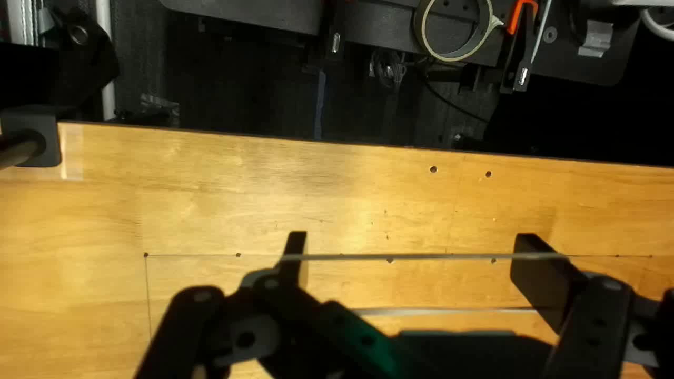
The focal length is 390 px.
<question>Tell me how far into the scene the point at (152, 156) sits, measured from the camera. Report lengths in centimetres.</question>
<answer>41.2 cm</answer>
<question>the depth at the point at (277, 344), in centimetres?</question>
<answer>11.0 cm</answer>
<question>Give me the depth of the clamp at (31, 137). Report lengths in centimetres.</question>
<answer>37.3 cm</answer>
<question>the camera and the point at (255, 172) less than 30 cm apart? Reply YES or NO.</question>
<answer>NO</answer>
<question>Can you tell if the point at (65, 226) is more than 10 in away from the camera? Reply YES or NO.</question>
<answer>YES</answer>
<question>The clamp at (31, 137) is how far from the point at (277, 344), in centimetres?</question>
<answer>39.5 cm</answer>
